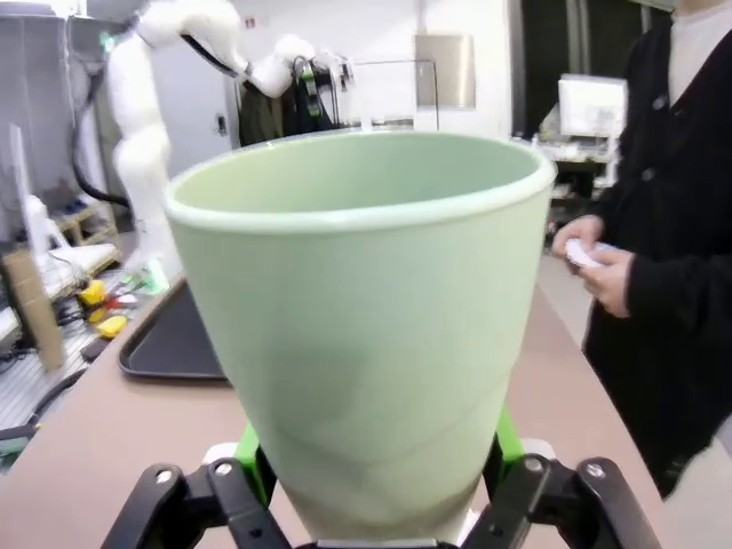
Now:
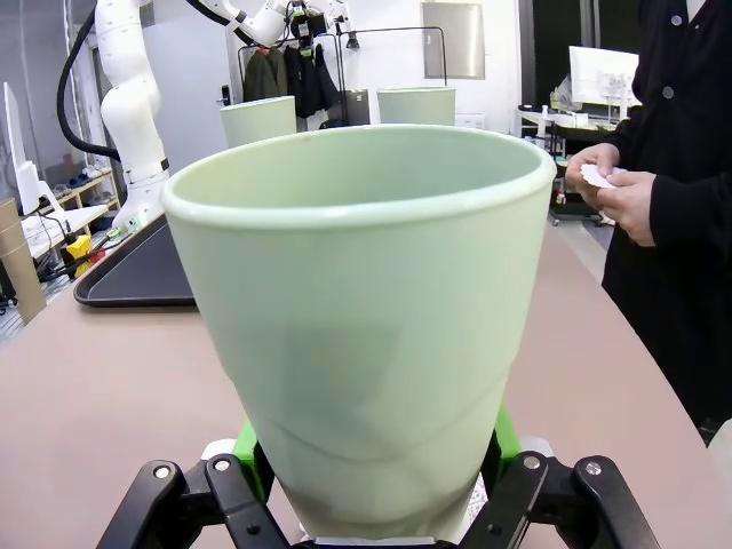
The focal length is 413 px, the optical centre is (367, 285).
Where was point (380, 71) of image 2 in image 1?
[373, 101]
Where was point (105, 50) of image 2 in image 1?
[119, 102]
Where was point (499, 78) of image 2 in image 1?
[489, 107]
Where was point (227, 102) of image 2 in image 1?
[223, 133]
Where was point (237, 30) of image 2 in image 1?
[246, 83]
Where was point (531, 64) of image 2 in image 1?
[521, 94]
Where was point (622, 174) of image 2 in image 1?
[603, 251]
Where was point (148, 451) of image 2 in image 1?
hidden
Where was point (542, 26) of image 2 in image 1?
[532, 56]
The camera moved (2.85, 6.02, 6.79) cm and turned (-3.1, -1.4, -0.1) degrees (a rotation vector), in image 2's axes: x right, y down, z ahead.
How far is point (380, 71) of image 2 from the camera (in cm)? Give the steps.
Same point in image 1: (373, 101)
Lens distortion: too large to triangulate
Depth by eye ≈ 362.8 cm
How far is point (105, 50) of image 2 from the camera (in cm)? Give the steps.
Same point in image 1: (119, 102)
Lens distortion: too large to triangulate
Depth by eye ≈ 66.3 cm
